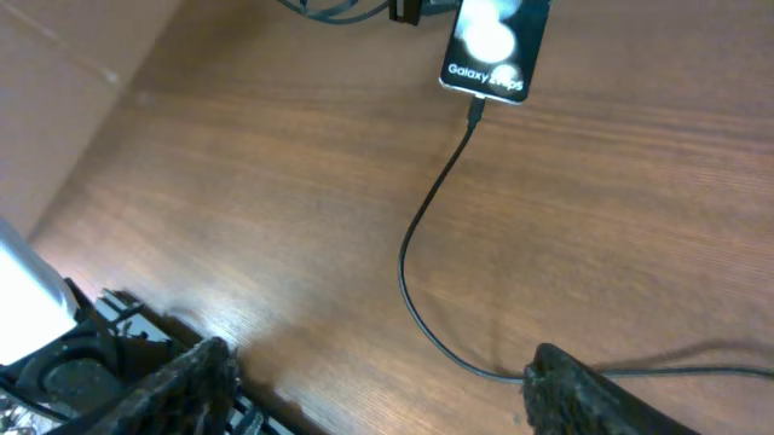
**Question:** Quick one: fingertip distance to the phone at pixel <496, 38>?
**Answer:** 285 mm.

